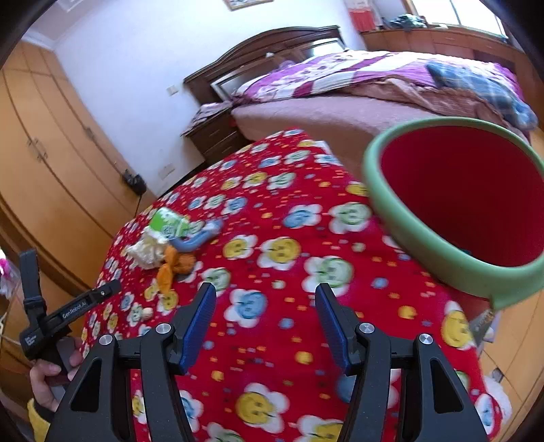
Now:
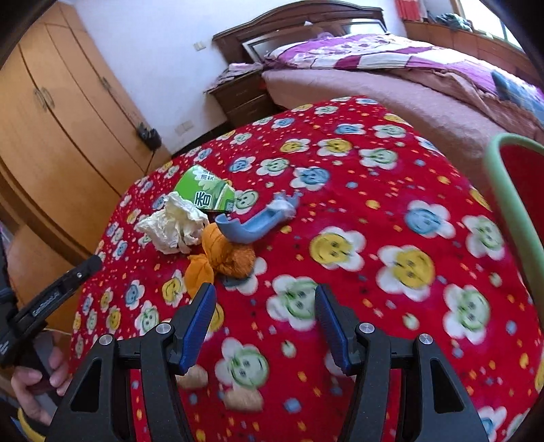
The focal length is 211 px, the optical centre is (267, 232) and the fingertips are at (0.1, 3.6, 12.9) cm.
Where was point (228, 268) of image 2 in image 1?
[177, 268]
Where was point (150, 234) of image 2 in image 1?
[135, 257]
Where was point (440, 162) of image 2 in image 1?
[328, 170]
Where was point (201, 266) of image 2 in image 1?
[163, 270]
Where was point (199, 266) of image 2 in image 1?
[162, 270]
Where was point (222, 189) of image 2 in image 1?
[180, 222]
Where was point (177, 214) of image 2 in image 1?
[151, 241]
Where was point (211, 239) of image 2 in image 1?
[169, 253]
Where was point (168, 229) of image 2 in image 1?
[146, 251]
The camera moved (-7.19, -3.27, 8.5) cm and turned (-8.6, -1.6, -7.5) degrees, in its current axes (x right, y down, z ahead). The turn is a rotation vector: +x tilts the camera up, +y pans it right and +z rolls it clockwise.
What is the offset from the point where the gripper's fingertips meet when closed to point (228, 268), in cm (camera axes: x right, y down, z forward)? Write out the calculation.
In image 1: (177, 268)
Lens distortion: too large to triangulate
Estimated depth ≈ 14.8 cm
Right of the camera = (x - centre x) * depth / focal length = (228 - 267) * 14.8 / 211 = -2.7 cm
Down from the camera = (y - centre y) * depth / focal length = (268 - 232) * 14.8 / 211 = 2.5 cm
From the fingertips = (right, down, depth) - fingertips = (-2.7, 2.5, 14.8) - (0.1, 3.6, 12.9) = (-2.8, -1.1, 1.9) cm
Is that point where the fingertips would close? no
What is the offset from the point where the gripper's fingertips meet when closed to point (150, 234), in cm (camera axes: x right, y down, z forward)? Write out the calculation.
In image 1: (135, 257)
Lens distortion: large, but it has little effect on this depth
Corrected for the turn = (135, 257) rotated by (8.6, 1.6, 7.5) degrees = (143, 208)
Parallax in y = 208 - 234 = -26 px
Pixels from centre = 208 - 232 = -24 px
Depth = (focal length * move down - pixels from centre * move ahead) / parallax = (211 * (-3.27) - (-24) * 8.5) / (-26) = (-689.97 - (-204)) / (-26) = -485.97 / (-26) = 18.7 cm
Right of the camera ≈ -11.7 cm
Down from the camera ≈ 0.1 cm
From the fingertips = (right, down, depth) - fingertips = (-11.7, 0.1, 18.7) - (0.1, 3.6, 12.9) = (-11.8, -3.5, 5.8) cm
Is that point where the fingertips would close? no
